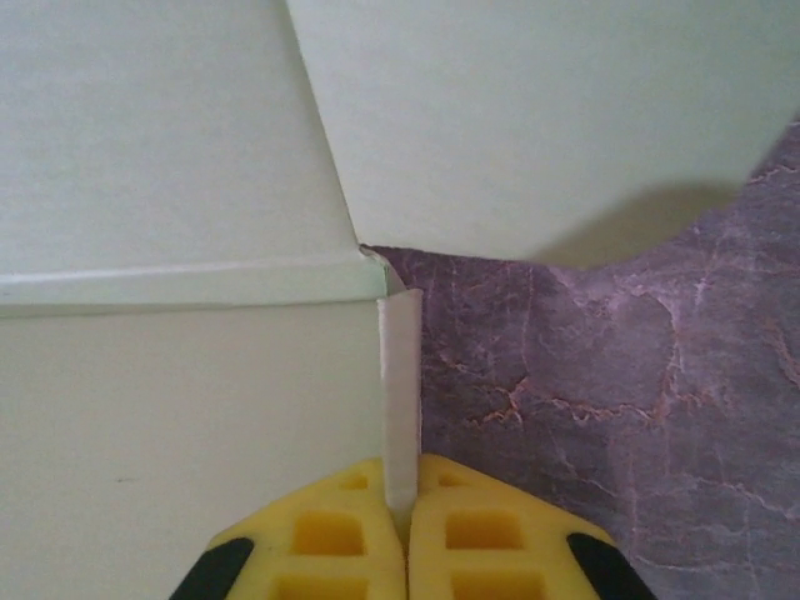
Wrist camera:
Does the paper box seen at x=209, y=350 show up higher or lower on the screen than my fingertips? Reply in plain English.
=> In the picture, the paper box seen at x=209, y=350 appears higher than the fingertips.
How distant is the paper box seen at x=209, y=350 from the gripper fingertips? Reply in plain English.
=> Roughly 2.4 inches.
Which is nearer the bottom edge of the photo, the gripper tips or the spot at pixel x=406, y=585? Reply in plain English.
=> The spot at pixel x=406, y=585 is closer to the bottom edge than the gripper tips.
